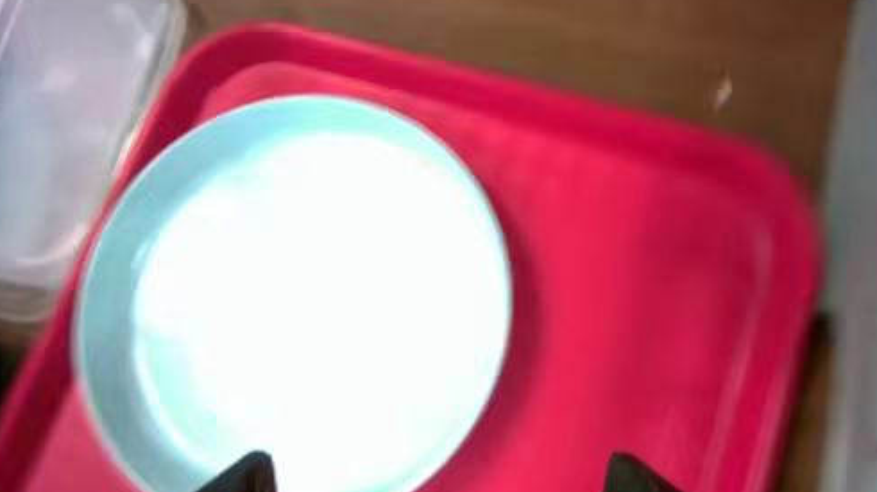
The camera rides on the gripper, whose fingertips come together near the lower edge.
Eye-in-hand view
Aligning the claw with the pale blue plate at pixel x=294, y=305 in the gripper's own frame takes 7 cm left and 5 cm down.
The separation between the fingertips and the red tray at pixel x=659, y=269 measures 18 cm.
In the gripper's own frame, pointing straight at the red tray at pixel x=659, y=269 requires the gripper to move down.
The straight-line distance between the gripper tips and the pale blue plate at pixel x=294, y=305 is 18 cm.
